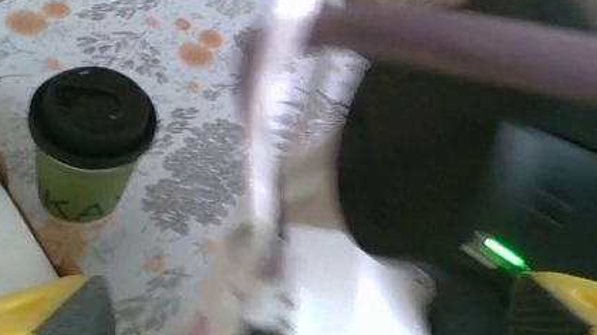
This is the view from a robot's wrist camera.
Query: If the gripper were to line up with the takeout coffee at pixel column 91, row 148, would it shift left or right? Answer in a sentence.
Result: To reach the takeout coffee at pixel column 91, row 148, the hand has to go left.
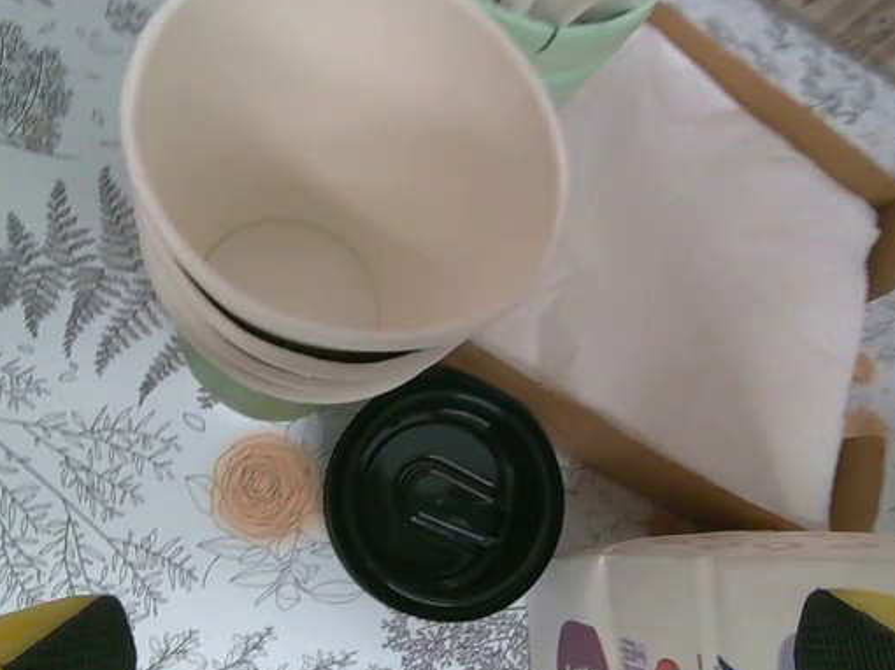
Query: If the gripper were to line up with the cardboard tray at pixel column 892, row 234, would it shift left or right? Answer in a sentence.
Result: To reach the cardboard tray at pixel column 892, row 234, the hand has to go right.
